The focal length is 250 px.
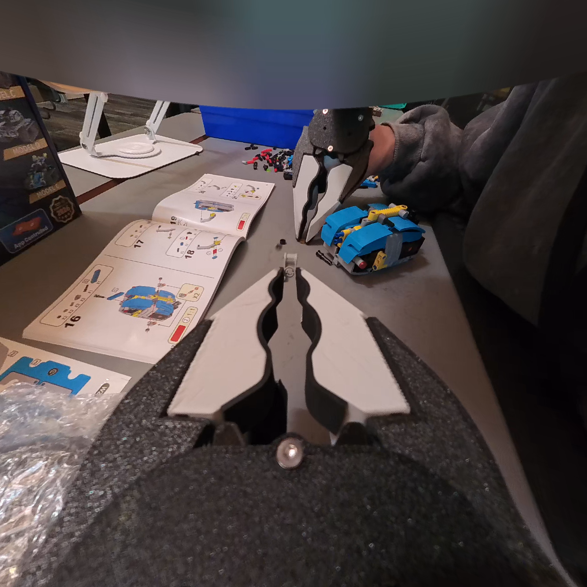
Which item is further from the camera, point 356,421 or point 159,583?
point 356,421

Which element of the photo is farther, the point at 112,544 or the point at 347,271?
the point at 347,271

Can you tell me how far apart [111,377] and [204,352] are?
0.150 metres

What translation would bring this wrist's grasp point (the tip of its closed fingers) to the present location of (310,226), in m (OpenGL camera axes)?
(0.021, 0.070, -0.159)

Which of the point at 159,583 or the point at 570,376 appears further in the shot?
the point at 570,376

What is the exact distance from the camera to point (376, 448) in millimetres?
52

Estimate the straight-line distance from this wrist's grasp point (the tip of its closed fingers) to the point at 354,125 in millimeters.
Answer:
227

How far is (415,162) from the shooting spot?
355 millimetres

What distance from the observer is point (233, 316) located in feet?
0.315

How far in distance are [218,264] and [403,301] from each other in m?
0.202

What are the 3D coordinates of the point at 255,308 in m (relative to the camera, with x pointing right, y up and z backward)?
(-0.015, -0.006, -0.100)

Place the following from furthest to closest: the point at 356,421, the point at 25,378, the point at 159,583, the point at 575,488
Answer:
the point at 25,378 → the point at 575,488 → the point at 356,421 → the point at 159,583

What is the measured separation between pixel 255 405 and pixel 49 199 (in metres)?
0.359

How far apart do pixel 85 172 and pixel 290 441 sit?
1.787 feet

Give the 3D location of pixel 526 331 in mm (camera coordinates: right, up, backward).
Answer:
(212, -35, -224)

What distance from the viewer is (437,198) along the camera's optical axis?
0.388 meters

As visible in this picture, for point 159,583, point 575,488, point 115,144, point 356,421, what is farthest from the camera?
point 115,144

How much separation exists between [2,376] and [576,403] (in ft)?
1.344

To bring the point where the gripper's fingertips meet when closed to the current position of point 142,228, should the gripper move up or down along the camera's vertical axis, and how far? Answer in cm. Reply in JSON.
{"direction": "up", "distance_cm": 5.9}

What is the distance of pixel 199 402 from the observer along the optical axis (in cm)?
6.5

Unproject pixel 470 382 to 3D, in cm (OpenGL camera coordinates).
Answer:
(14.8, -7.4, -20.6)

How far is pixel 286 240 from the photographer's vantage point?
12.93 inches

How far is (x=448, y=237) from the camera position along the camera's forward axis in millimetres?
348

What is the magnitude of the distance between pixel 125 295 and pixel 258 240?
0.161 m

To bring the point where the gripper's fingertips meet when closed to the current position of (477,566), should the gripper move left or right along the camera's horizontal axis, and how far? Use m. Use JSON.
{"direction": "right", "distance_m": 0.028}

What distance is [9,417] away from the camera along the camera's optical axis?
0.427 ft

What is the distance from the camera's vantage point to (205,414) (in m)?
0.063
